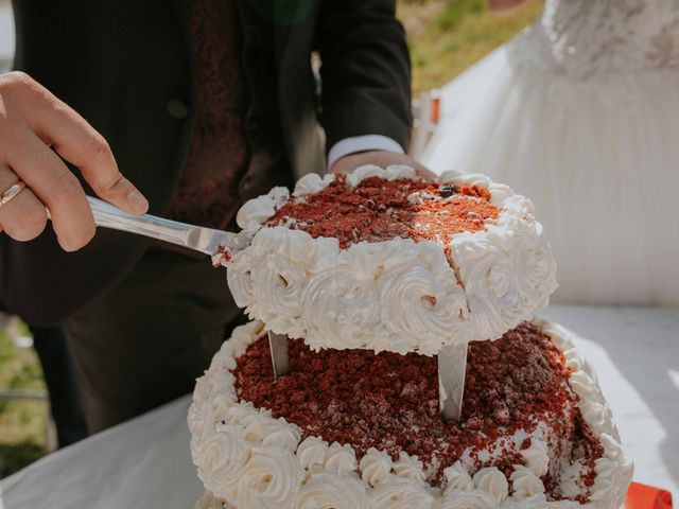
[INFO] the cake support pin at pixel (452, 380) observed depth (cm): 68.1
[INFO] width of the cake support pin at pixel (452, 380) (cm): 1.7
